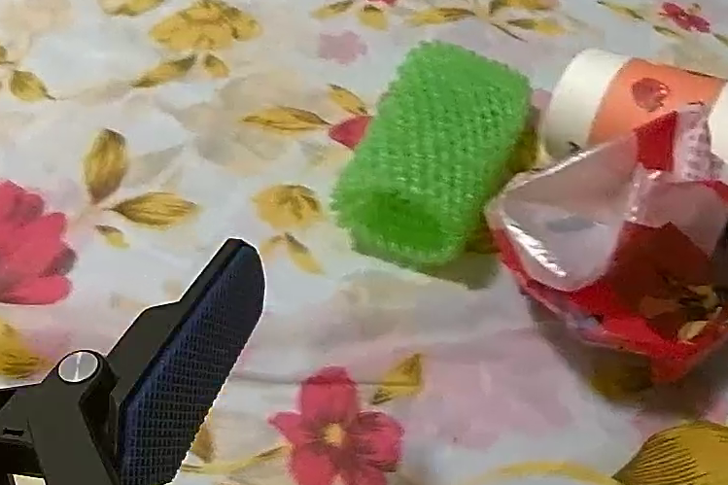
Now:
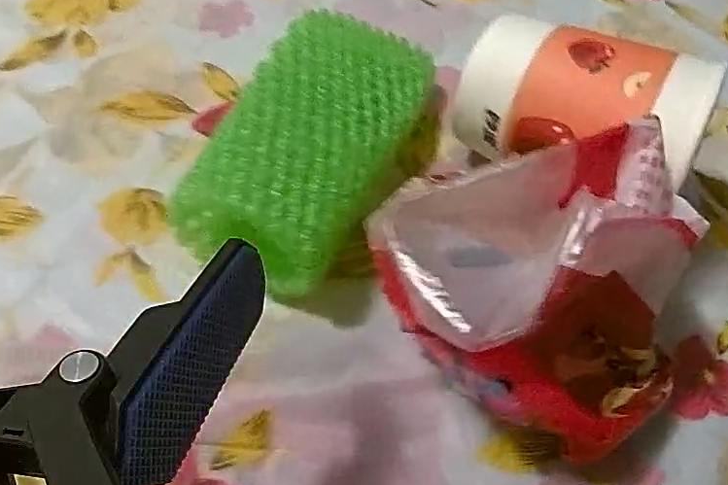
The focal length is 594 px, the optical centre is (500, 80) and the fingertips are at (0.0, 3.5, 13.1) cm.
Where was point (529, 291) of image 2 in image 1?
[607, 243]
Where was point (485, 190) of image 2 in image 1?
[570, 175]
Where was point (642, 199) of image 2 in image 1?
[693, 169]
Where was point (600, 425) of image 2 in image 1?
[678, 348]
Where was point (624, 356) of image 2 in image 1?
[692, 293]
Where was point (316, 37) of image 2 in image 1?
[435, 62]
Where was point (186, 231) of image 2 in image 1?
[342, 217]
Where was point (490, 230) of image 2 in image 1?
[577, 204]
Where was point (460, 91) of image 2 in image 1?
[551, 110]
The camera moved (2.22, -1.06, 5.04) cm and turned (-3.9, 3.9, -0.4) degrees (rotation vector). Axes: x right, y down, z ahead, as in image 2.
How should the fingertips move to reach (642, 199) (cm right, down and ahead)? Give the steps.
Same point in image 1: (693, 169)
Lens distortion: small
With the camera's turn undone = (693, 169) rotated by (3.9, -3.9, 0.4) degrees = (647, 128)
Parallax in y = 128 − 199 = -71 px
Pixels from centre = 128 − 80 = 48 px
Depth = (focal length × move down − pixels from centre × move ahead) ÷ parallax = (594 × (-1.06) − 48 × 5.04) ÷ (-71) = (-629.64 − 241.92) ÷ (-71) = -871.56 ÷ (-71) = 12.3 cm
Right of the camera ≈ 3.1 cm
Down from the camera ≈ 2.6 cm
Offset = (right, down, depth) − fingertips = (3.1, 2.6, 12.3) − (0.0, 3.5, 13.1) = (3.1, -0.9, -0.8) cm
Between the fingers? maybe
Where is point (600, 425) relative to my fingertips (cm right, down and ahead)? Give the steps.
Same point in image 1: (678, 348)
Lens distortion: too large to triangulate
Depth by eye ≈ 11.8 cm
Right of the camera ≈ 2.3 cm
Down from the camera ≈ 7.9 cm
Offset = (right, down, depth) − fingertips = (2.3, 7.9, 11.8) − (0.0, 3.5, 13.1) = (2.3, 4.4, -1.3) cm
Between the fingers? no
